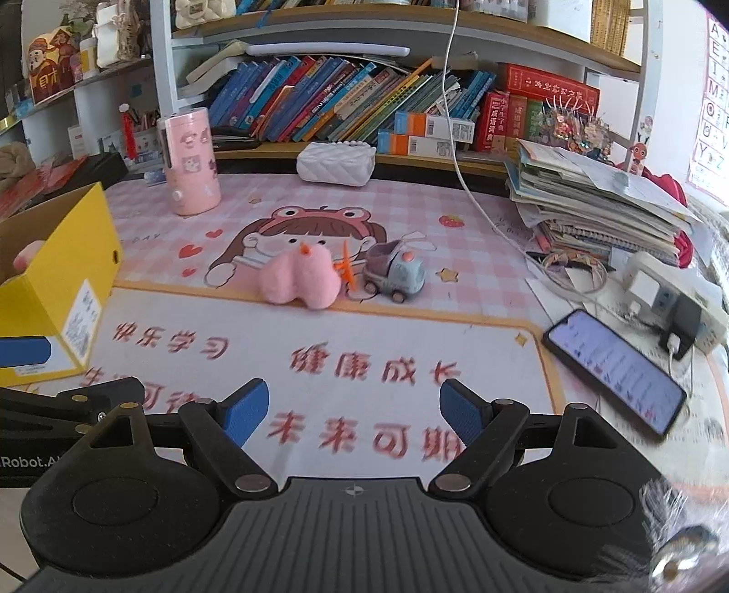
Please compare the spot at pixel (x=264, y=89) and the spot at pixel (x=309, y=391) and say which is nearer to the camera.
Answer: the spot at pixel (x=309, y=391)
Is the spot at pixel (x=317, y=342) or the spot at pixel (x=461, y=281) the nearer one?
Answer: the spot at pixel (x=317, y=342)
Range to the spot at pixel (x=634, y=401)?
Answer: ~20.0 centimeters
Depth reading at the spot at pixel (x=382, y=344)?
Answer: ~28.0 centimeters
